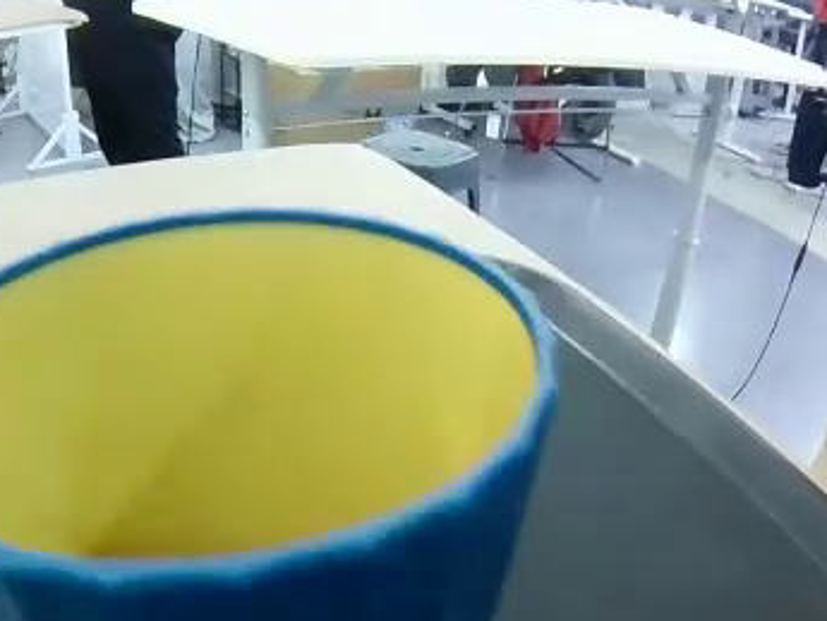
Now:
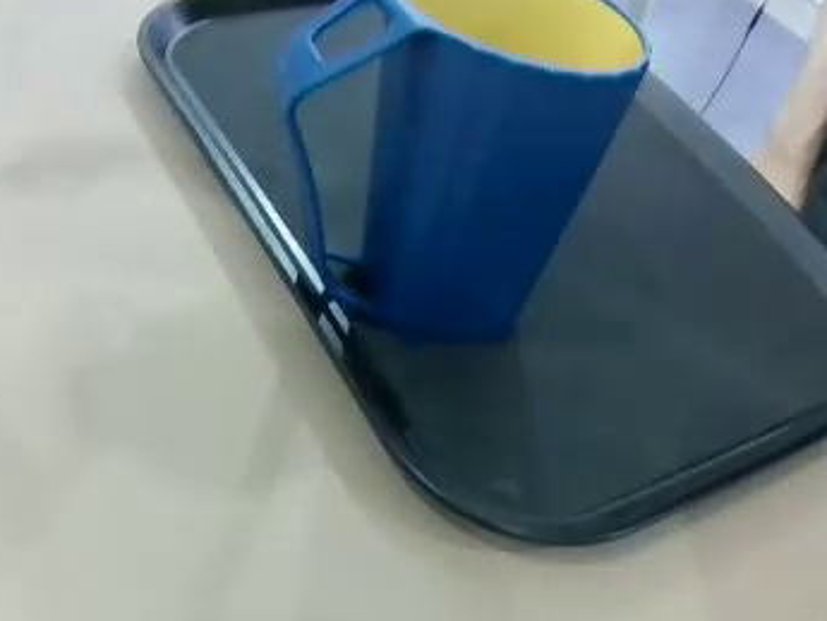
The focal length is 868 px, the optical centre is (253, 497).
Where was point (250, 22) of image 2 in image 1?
hidden
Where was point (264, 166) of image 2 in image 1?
hidden
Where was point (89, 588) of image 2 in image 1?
out of view
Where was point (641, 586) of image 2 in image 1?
out of view
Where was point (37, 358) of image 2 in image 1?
out of view
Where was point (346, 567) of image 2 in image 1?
out of view
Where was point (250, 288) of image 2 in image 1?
out of view
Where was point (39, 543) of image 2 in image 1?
out of view
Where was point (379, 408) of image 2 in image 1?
out of view
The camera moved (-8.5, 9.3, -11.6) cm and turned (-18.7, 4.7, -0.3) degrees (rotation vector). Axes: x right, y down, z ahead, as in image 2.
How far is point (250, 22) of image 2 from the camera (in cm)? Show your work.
Match in image 1: hidden, so can't triangulate
Depth by eye: about 40.6 cm
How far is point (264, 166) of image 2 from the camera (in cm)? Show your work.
Match in image 1: hidden, so can't triangulate
Depth by eye: about 34.2 cm
